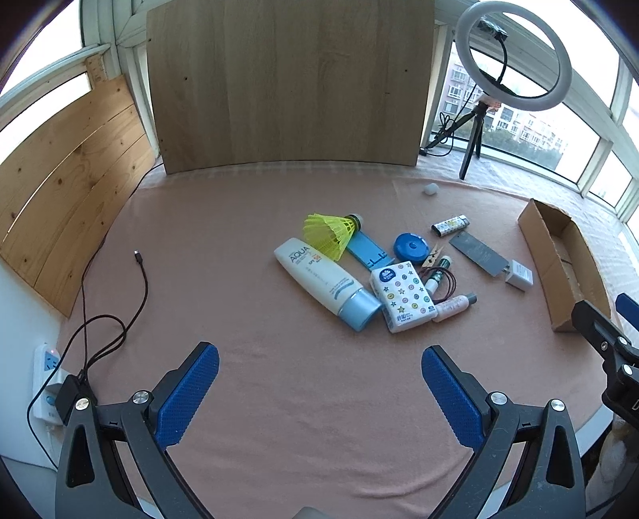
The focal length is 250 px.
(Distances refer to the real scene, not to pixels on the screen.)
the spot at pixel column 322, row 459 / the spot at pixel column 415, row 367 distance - 14 centimetres
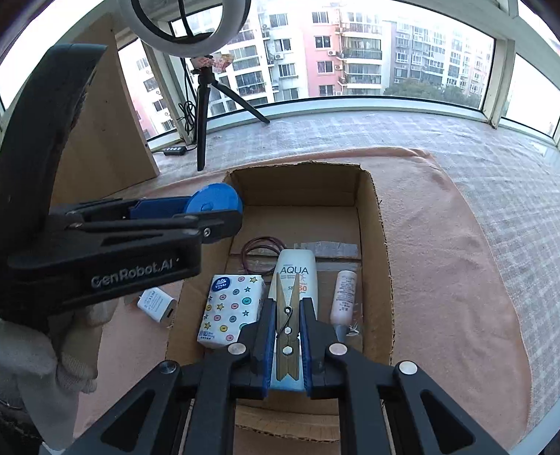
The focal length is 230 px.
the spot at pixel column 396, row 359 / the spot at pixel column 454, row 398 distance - 9 centimetres
